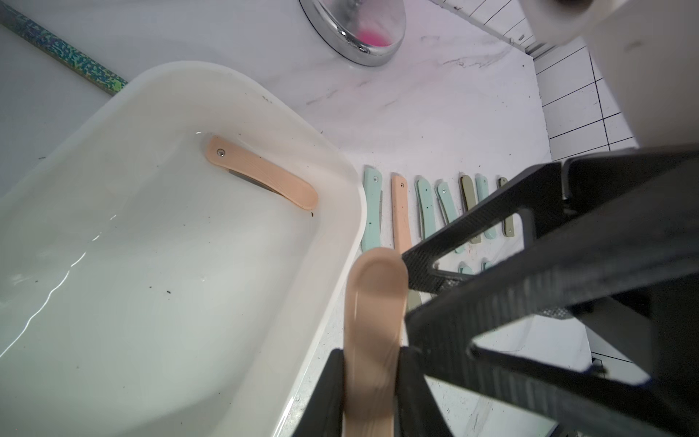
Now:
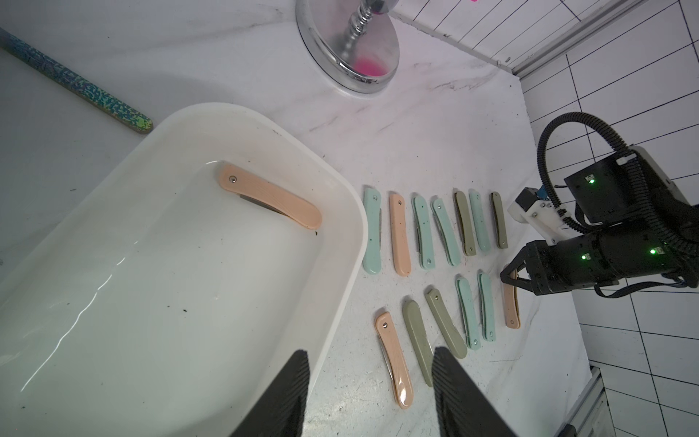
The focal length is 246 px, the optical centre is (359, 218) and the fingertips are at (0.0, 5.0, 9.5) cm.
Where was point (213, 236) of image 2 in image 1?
[199, 214]
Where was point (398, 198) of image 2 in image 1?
[400, 180]
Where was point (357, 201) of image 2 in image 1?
[356, 179]
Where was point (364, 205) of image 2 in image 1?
[363, 185]
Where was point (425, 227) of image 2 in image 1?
[428, 211]
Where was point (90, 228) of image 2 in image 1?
[55, 199]
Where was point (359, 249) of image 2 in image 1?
[356, 231]
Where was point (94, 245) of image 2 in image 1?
[64, 218]
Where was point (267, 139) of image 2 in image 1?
[256, 107]
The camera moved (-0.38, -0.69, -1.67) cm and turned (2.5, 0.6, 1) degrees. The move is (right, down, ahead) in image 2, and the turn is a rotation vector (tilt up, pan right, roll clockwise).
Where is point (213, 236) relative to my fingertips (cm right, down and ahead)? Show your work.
In image 1: (199, 214)
Lens distortion: small
With the camera's turn undone = (199, 214) rotated by (-2.5, -0.6, -1) degrees = (195, 228)
Shift in x = 195 - 213 = -18 px
Pixels from centre = 195 - 359 = -164 px
Depth = (focal length * move right - pixels from centre * move ahead) / shift = (246 * (-0.38) - (-164) * (-1.67)) / (-18) = (-93.48 - 273.88) / (-18) = -367.36 / (-18) = 20.4 cm
Right of the camera = (x - centre x) * depth / focal length = (213 - 359) * 20.4 / 246 = -12.1 cm
Down from the camera = (y - centre y) * depth / focal length = (236 - 218) * 20.4 / 246 = 1.5 cm
Offset = (right, down, depth) - fingertips = (-12.1, 1.5, 20.4) - (0.0, 5.0, 9.5) = (-12.1, -3.5, 10.9) cm
Between the fingers? no
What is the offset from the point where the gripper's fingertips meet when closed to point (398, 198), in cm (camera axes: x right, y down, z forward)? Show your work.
In image 1: (400, 180)
Lens distortion: small
With the camera's turn undone = (400, 180) rotated by (-2.5, -0.6, -1) degrees = (397, 190)
Shift in y = 190 - 198 = -8 px, too small to triangulate
Estimated depth: about 32.7 cm
Right of the camera = (x - centre x) * depth / focal length = (398 - 359) * 32.7 / 246 = 5.2 cm
Down from the camera = (y - centre y) * depth / focal length = (198 - 218) * 32.7 / 246 = -2.7 cm
Offset = (right, down, depth) - fingertips = (5.2, -2.7, 32.7) - (0.0, 5.0, 9.5) = (5.2, -7.7, 23.2) cm
Between the fingers? no
